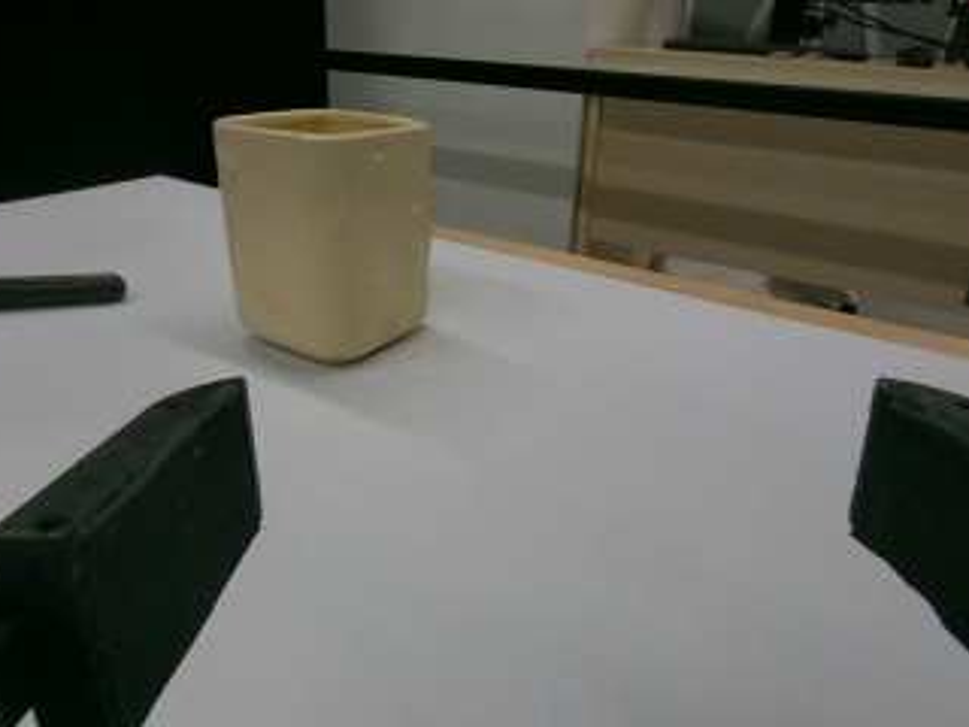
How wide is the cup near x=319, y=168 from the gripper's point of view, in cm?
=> 9.6 cm
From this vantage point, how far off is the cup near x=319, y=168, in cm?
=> 27.4 cm
